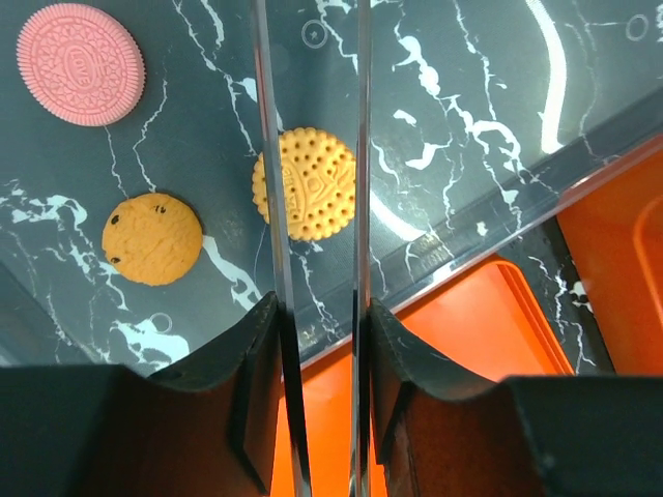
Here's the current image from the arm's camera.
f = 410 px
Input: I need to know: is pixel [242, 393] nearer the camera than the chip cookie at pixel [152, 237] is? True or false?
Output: True.
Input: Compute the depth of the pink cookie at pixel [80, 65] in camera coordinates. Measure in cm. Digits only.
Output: 15.7
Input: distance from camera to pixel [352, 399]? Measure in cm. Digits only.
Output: 19.0
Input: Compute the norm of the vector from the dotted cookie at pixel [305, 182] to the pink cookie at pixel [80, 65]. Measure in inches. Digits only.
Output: 3.9
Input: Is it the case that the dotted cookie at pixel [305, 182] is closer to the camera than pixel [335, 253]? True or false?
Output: True.
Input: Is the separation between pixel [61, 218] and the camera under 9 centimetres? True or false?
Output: False.
